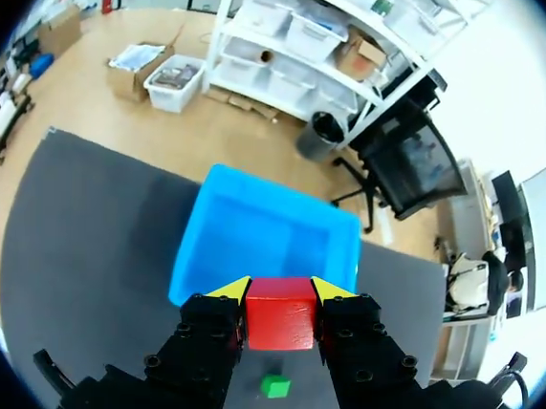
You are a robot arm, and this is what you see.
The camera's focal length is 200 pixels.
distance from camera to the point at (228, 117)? 1.247 m
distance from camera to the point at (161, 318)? 0.207 m
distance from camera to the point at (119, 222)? 0.224 m
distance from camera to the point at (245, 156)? 1.197 m
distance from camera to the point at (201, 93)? 1.242 m
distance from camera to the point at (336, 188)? 1.365 m
